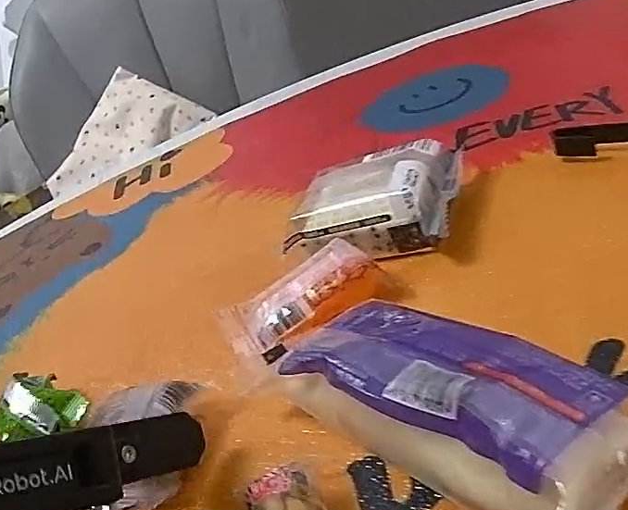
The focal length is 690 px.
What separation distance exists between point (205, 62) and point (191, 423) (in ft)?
2.975

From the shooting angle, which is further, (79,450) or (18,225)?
(18,225)

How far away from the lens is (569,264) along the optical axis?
25.1 centimetres

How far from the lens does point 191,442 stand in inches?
8.58

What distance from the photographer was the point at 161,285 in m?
0.359

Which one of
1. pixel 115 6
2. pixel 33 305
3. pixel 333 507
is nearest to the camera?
pixel 333 507

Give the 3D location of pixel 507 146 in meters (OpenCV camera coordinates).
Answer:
(0.097, -0.057, 0.341)

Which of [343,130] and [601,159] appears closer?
[601,159]

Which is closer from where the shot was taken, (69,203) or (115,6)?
(69,203)

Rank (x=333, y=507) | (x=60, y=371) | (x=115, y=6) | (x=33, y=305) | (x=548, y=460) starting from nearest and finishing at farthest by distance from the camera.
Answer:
(x=548, y=460) < (x=333, y=507) < (x=60, y=371) < (x=33, y=305) < (x=115, y=6)

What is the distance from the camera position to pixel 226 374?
27.5 cm

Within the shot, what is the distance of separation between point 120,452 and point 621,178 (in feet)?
0.758

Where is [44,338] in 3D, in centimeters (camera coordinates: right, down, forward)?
(-15.1, 4.3, 36.6)

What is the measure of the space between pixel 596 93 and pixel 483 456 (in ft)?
0.876

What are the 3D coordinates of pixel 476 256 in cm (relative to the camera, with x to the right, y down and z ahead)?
(6.5, 0.0, 27.5)

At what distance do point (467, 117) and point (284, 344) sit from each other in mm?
196

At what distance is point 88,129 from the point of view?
1030 millimetres

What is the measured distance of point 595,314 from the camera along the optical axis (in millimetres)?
224

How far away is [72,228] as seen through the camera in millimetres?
492

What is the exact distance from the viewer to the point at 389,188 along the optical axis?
0.284 meters

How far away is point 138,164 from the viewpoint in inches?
21.43

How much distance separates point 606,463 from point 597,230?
13.7 cm

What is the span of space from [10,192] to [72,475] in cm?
176.2
